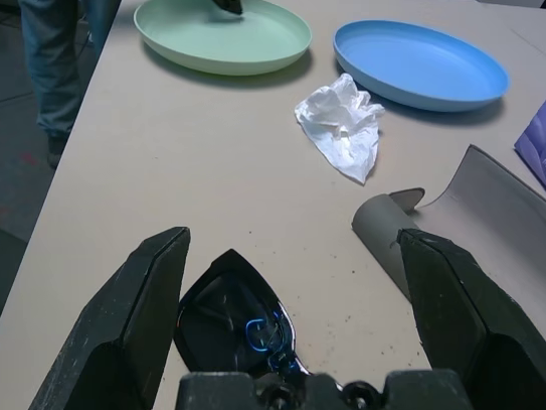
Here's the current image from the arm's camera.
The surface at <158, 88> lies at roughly 13.3 in from the camera.
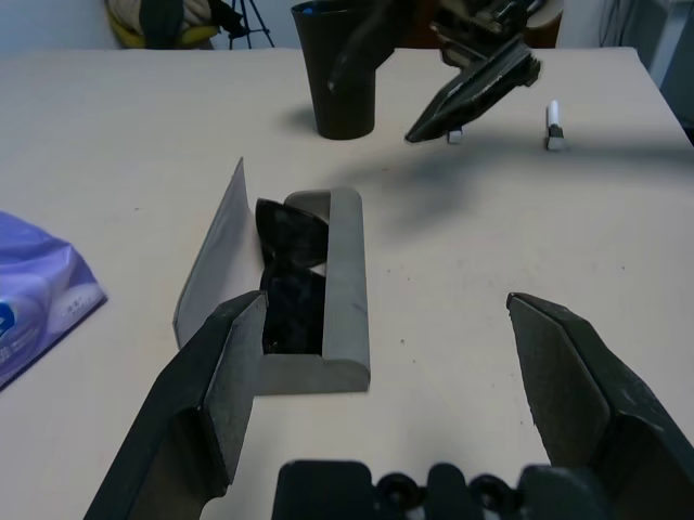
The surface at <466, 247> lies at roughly 10.8 in from the camera.
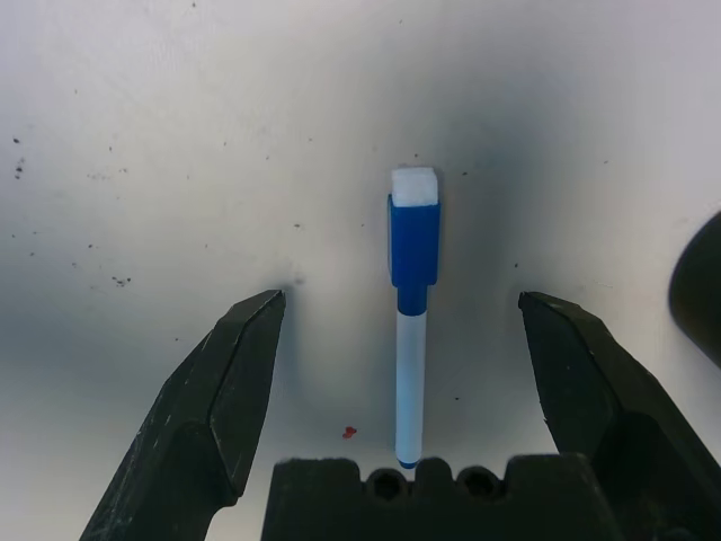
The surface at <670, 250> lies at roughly 5.2 in from the camera.
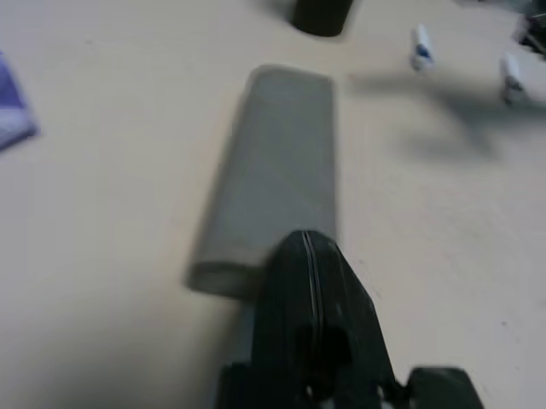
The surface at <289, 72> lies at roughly 8.4 in from the camera.
